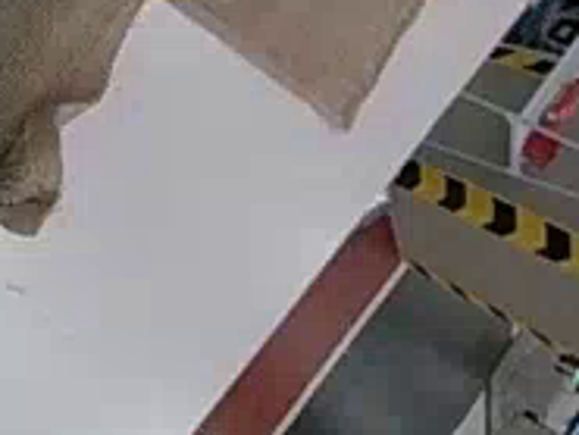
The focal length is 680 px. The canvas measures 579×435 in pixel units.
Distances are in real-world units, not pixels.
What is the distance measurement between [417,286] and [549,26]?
1.498m

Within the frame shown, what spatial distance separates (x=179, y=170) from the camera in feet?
1.561

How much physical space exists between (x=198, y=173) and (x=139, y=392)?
0.652 feet

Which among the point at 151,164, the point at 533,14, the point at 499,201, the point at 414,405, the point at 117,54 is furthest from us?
the point at 414,405

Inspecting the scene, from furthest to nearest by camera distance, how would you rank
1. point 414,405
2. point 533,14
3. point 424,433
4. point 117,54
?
point 424,433, point 414,405, point 533,14, point 117,54

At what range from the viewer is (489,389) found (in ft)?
22.102

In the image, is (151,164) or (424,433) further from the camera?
(424,433)

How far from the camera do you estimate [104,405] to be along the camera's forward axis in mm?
530

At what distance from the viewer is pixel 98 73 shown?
0.348 meters

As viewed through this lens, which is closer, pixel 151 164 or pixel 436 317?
pixel 151 164

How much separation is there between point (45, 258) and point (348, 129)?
0.315 meters

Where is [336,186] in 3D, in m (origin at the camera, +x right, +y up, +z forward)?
(0.043, 0.031, 0.664)

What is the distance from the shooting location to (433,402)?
5182 millimetres

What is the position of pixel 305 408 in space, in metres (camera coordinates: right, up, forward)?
(0.063, -0.895, 3.235)

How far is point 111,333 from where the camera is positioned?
496mm

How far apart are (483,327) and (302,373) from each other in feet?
9.076

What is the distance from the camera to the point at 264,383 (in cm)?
273.7

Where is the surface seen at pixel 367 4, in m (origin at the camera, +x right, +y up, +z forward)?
(0.062, 0.172, 0.553)

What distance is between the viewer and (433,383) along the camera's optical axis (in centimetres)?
492.3

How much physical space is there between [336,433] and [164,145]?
3545 mm

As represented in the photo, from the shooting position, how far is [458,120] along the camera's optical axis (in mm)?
2631

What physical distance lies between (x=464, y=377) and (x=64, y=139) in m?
5.637

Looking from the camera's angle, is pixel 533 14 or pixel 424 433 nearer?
pixel 533 14
